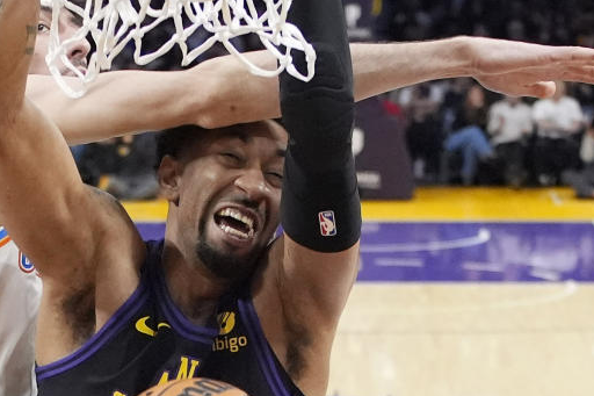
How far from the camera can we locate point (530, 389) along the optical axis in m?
8.51

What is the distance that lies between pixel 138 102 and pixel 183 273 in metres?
0.37

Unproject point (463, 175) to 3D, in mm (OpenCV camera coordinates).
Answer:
(2055, -269, 16881)

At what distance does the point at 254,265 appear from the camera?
2824 mm

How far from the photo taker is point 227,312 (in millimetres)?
2754

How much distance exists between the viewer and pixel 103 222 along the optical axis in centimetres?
274

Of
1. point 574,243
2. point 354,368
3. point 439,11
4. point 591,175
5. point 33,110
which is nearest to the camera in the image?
point 33,110

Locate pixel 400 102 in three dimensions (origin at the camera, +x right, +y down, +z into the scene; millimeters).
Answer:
(1263, -1159, 16640)

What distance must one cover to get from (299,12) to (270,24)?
14 cm

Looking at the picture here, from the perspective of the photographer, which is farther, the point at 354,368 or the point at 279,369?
the point at 354,368

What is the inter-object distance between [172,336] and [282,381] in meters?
0.24

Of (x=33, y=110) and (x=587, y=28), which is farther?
(x=587, y=28)

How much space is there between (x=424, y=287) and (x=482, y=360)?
2.21 m

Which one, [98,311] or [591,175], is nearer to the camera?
[98,311]

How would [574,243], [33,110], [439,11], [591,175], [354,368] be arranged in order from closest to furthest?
[33,110] < [354,368] < [574,243] < [591,175] < [439,11]

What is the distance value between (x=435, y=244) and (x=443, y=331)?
3337 mm

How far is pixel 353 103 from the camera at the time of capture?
255 cm

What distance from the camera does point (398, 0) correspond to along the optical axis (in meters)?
19.2

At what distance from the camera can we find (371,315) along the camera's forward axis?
34.0 ft

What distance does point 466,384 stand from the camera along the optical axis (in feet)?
28.2

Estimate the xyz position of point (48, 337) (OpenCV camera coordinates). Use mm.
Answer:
(-500, 280, 2677)

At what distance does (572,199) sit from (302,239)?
13794 millimetres

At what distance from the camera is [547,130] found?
16.5 m
